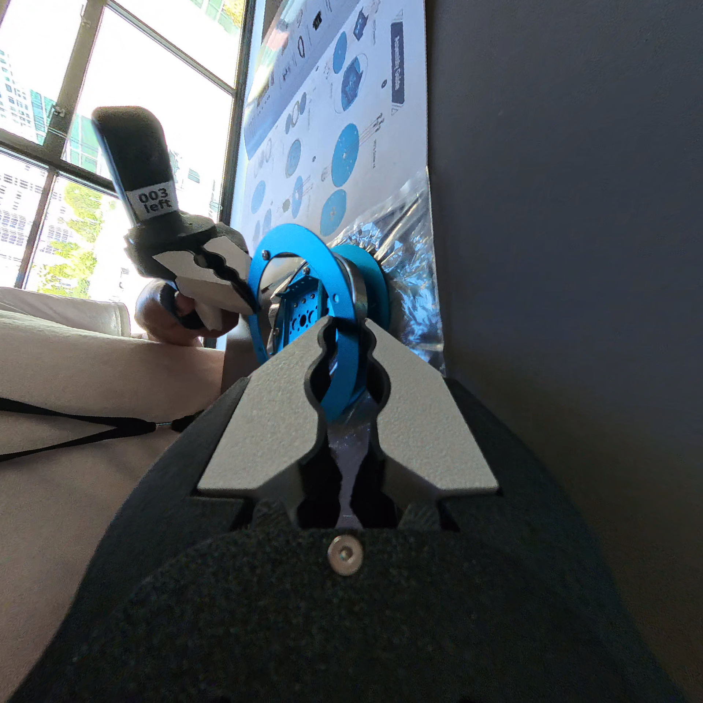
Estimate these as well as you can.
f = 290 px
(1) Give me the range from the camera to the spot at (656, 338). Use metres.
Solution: About 0.085 m
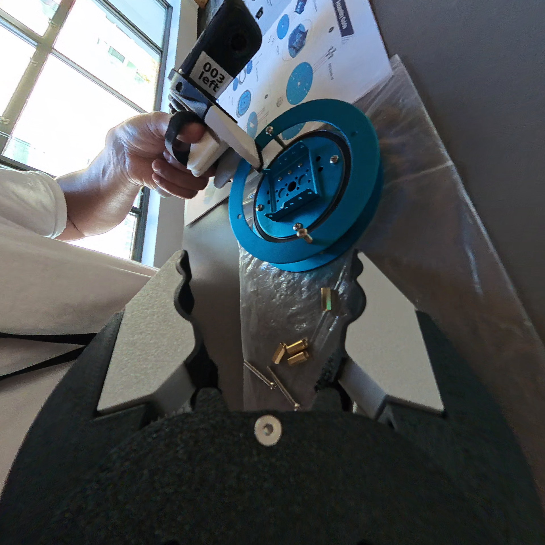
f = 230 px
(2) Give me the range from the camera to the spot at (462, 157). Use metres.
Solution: About 0.123 m
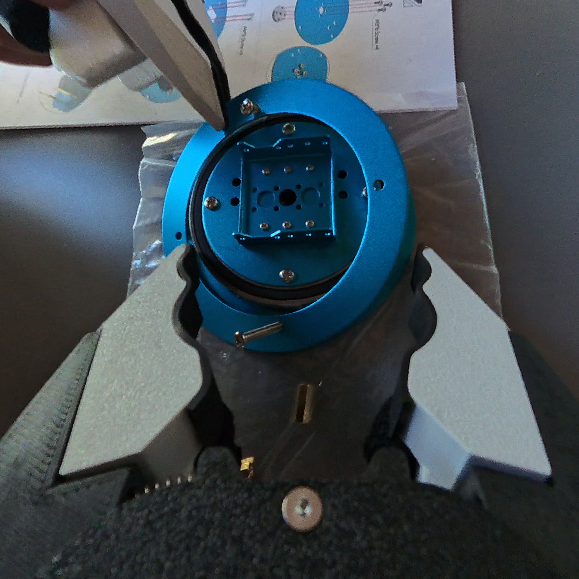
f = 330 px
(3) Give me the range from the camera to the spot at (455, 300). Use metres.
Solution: About 0.095 m
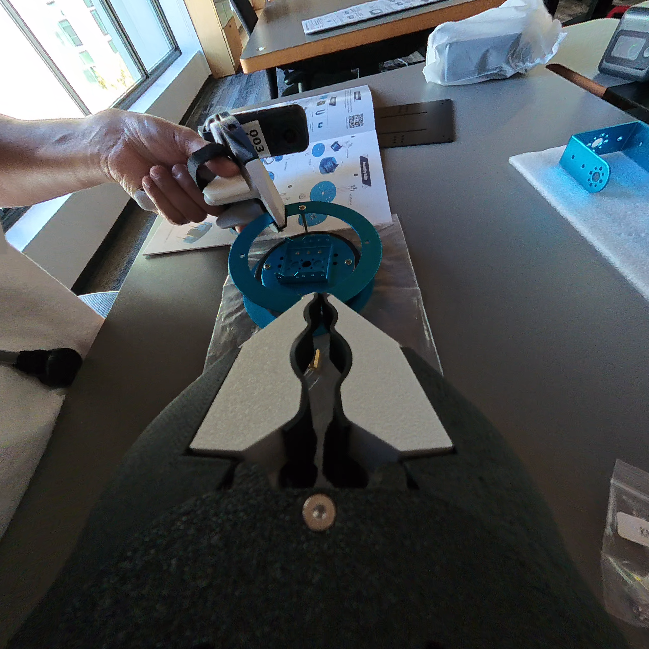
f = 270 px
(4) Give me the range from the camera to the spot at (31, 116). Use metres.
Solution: About 1.721 m
